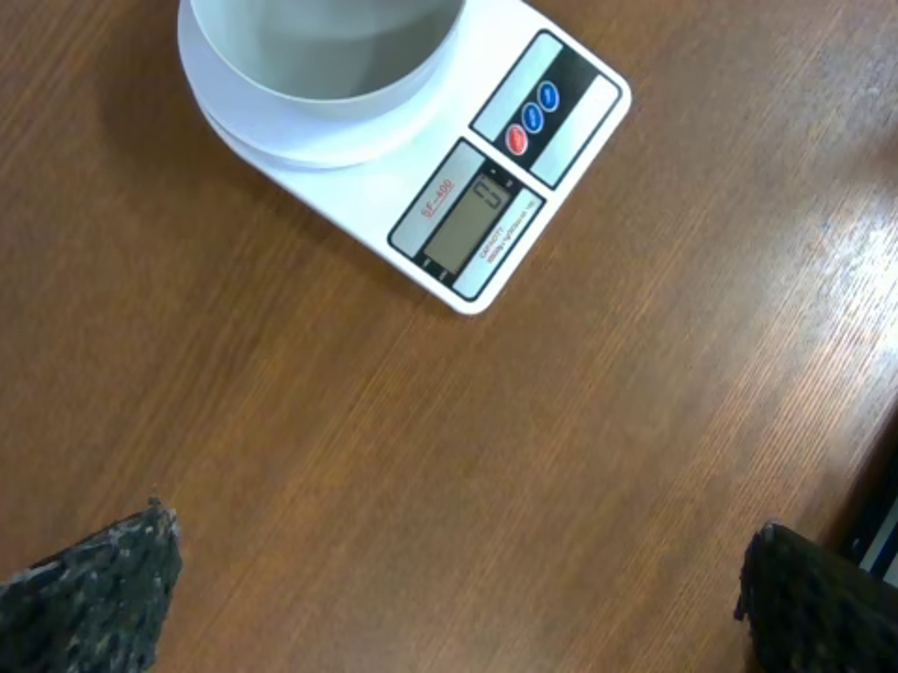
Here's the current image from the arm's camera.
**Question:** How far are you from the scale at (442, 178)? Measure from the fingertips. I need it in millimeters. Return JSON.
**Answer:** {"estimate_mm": 246}

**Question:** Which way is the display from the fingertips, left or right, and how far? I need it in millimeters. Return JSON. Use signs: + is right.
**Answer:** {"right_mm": 3}

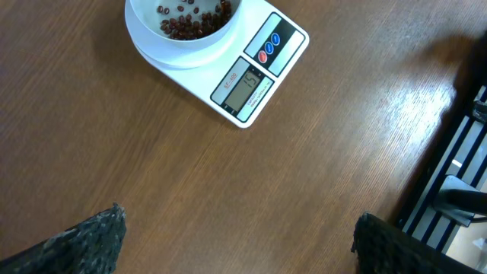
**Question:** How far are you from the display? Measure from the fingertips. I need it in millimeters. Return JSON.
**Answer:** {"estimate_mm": 243}

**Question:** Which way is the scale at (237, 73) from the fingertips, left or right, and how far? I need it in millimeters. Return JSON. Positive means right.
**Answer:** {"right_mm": -8}

